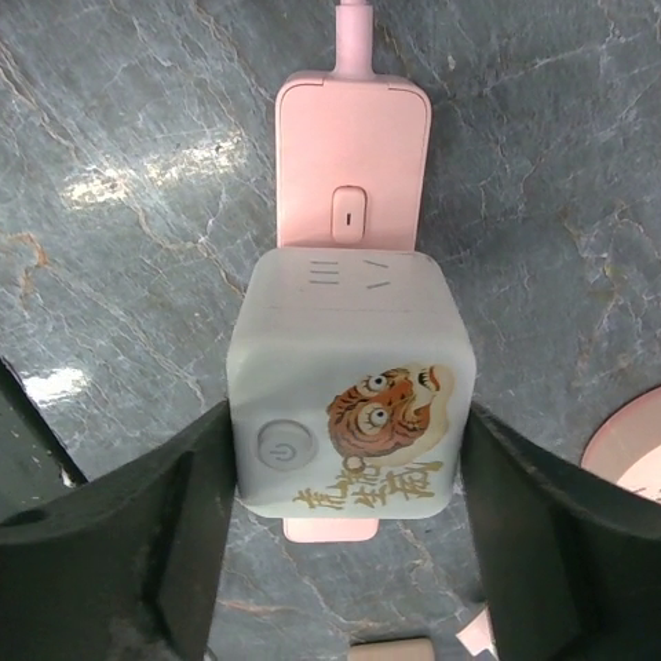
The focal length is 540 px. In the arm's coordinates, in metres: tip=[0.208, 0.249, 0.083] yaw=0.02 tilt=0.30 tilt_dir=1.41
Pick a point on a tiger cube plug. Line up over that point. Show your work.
Tiger cube plug: pixel (350, 358)
Going straight down, the gripper lands at: (348, 406)
Error right in the image ≈ 0.000 m
Error up in the image ≈ 0.029 m
Image right, in the arm's axes = (cos(yaw), sin(yaw)) = (cos(0.02), sin(0.02)) = (1.000, 0.020)
Image up, in the arm's axes = (-sin(yaw), cos(yaw)) = (-0.020, 1.000)
Move = error right · image right + error up · image up = 0.000 · (1.000, 0.020) + 0.029 · (-0.020, 1.000) = (-0.001, 0.029) m
Goal = tip + move = (0.208, 0.249) + (-0.001, 0.029) = (0.207, 0.278) m
Length of the move = √((-0.001)² + 0.029²) = 0.029 m
Already lined up (within 0.02 m)? 0.029 ≥ 0.02, so no
